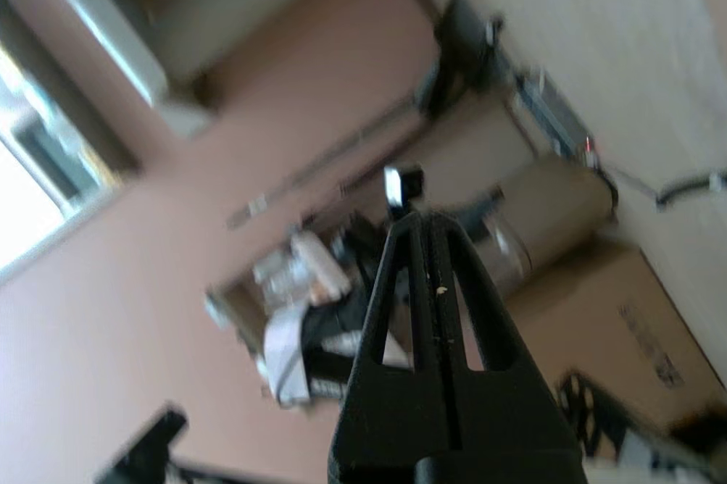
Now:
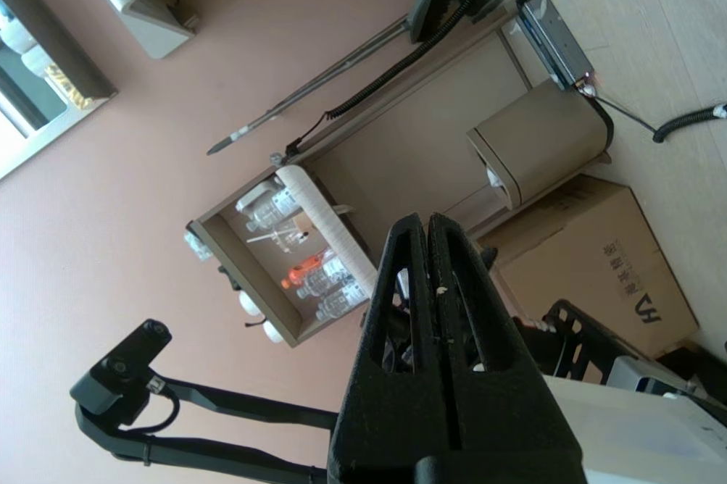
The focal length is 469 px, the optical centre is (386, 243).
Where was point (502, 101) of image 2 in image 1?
[509, 168]
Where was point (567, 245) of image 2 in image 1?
[581, 307]
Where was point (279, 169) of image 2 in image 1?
[293, 236]
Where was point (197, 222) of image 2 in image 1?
[216, 290]
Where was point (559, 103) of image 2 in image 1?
[563, 169]
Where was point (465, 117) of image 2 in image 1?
[474, 184]
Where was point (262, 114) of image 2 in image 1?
[279, 186]
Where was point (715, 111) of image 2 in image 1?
[711, 179]
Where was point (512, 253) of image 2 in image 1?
[526, 313]
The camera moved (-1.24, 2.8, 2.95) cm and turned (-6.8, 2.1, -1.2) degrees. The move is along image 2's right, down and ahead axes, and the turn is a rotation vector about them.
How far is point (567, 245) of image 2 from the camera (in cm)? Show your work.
In image 1: (581, 307)
Lens distortion: small
With the camera's turn undone = (581, 307) rotated by (6.8, -2.1, 1.2) degrees = (559, 254)
Shift in y = 254 - 245 = 9 px, too small to triangulate
Depth ≈ 135.2 cm
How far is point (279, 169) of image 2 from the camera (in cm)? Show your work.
In image 1: (293, 236)
Lens distortion: small
With the camera's turn undone = (293, 236) rotated by (6.8, -2.1, 1.2) degrees = (275, 178)
Shift in y = 178 - 169 = 9 px, too small to triangulate
Depth ≈ 124.4 cm
